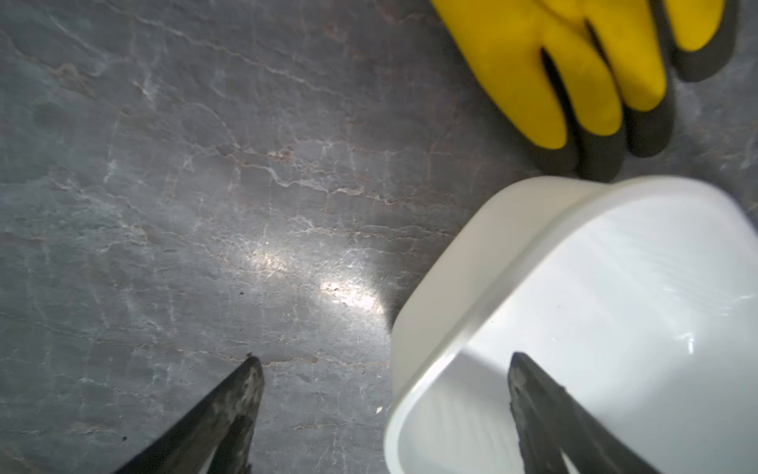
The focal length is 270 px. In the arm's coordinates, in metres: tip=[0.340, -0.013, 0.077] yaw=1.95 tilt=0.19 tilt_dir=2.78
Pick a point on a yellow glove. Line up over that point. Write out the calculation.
Yellow glove: pixel (569, 61)
Spot straight below the gripper: (367, 284)
Gap right in the image ≈ 0.079 m
Gap up in the image ≈ 0.104 m
Image right, in the arm's axes = (cos(yaw), sin(yaw)) = (cos(1.95), sin(1.95)) = (-0.370, 0.929)
Image up, in the arm's axes = (-sin(yaw), cos(yaw)) = (-0.929, -0.370)
Move = gap right × image right + gap up × image up = 0.079 × (-0.370, 0.929) + 0.104 × (-0.929, -0.370) = (-0.126, 0.035) m
Target = tip + move = (0.340, -0.013) + (-0.126, 0.035) = (0.214, 0.022) m
Distance to move = √((-0.126)² + 0.035²) = 0.131 m
Lined up before moving (within 0.02 m)? 0.131 ≥ 0.02, so no
